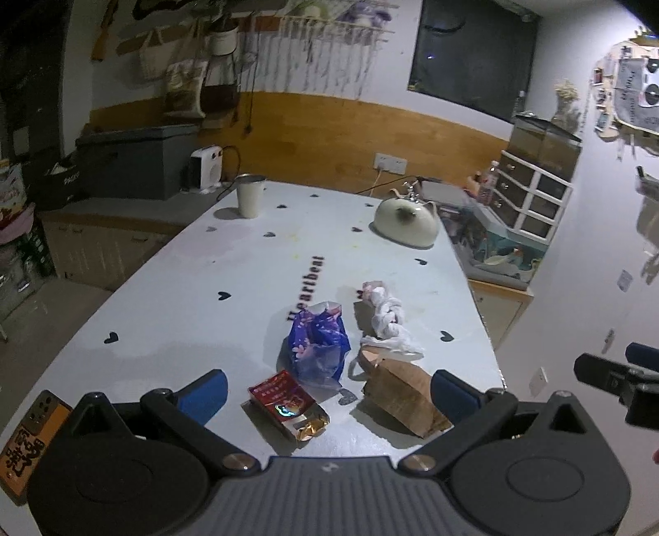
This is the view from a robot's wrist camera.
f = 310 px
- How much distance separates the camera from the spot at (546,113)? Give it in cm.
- 102.3 cm
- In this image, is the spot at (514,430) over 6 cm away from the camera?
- yes
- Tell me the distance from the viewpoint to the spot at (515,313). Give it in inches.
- 49.3 in
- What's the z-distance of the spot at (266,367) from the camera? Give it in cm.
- 41.3 cm
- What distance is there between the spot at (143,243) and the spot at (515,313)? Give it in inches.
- 72.1 in
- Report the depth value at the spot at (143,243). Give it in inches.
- 51.2 in
